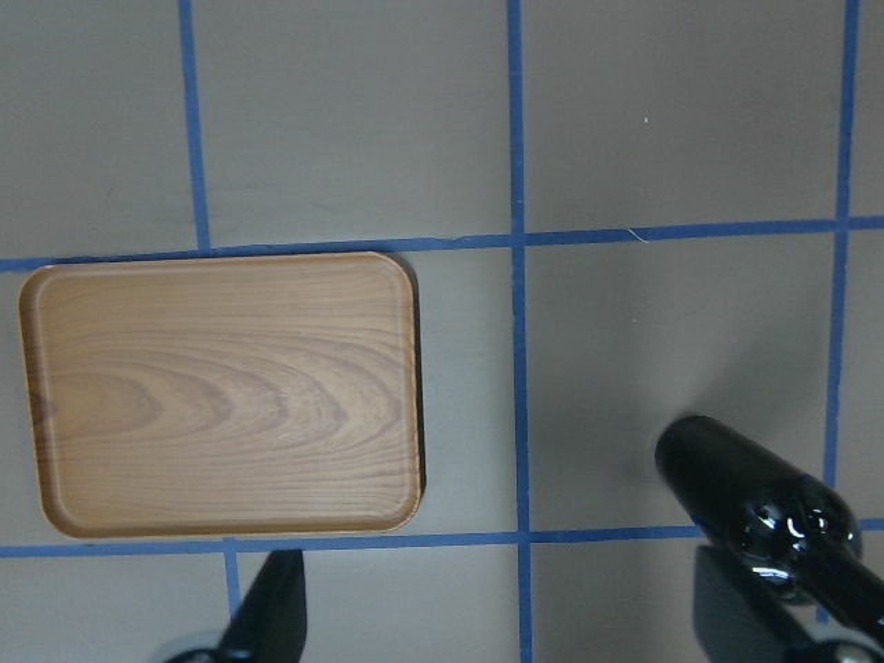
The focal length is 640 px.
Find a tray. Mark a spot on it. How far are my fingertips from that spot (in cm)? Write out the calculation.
Where the fingertips would meet: at (495, 563), depth ≈ 16.0 cm
Tray: at (225, 394), depth ≈ 51.4 cm
Ahead = object depth − fingertip depth = 51.4 − 16.0 = 35.4 cm
Right of the fingertips ≈ -18.9 cm
Down from the fingertips ≈ -0.9 cm
Total distance = √(ahead² + right² + down²) = √(35.4² + (-18.9)² + (-0.9)²) = 40.1 cm
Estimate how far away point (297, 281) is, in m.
0.501
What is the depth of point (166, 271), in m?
0.503
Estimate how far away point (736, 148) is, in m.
0.477
